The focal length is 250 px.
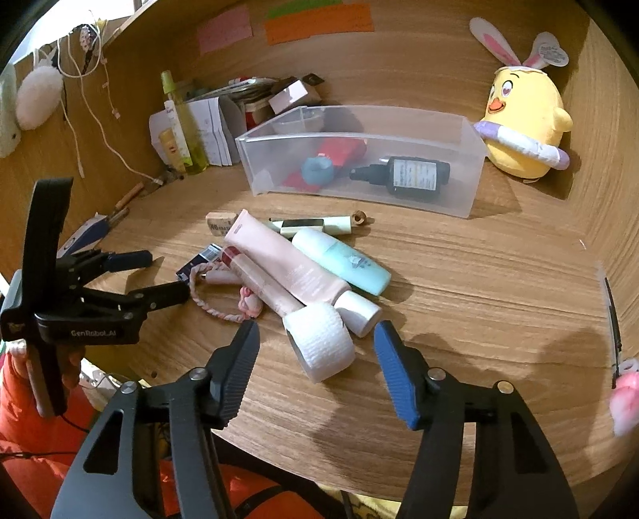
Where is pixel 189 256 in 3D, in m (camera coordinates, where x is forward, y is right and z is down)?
(0.230, -0.129, -0.009)

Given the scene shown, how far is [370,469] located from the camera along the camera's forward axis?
89 mm

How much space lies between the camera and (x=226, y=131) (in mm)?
350

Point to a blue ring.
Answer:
[318,170]

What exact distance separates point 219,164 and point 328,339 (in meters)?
0.407

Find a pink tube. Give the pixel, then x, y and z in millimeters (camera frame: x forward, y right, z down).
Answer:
[288,264], at (167, -18, -1)

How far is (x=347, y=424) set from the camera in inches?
4.28

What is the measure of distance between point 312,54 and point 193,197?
13.49 inches

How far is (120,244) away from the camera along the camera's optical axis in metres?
0.287

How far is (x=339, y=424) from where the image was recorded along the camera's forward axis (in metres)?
0.110

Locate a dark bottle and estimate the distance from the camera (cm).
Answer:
[415, 176], 20.3 cm

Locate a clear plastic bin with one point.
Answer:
(471, 176)

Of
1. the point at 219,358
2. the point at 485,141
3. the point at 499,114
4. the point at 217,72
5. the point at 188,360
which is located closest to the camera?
the point at 219,358

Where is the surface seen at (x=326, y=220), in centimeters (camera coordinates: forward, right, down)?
(20.5, 1.0, -3.7)

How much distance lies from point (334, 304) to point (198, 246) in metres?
0.169

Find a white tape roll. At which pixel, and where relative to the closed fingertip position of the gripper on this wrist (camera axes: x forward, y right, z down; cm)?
[324, 343], offset (-1.9, 0.3, 0.0)

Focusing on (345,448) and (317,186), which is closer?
(345,448)

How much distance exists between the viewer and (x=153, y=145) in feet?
1.355

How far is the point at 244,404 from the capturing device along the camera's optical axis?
123 mm

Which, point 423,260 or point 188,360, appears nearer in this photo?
point 188,360

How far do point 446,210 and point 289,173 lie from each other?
169mm

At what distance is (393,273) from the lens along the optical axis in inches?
6.99

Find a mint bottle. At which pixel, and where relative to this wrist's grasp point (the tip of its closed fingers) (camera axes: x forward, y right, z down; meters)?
[344,262], offset (0.028, 0.017, -0.039)
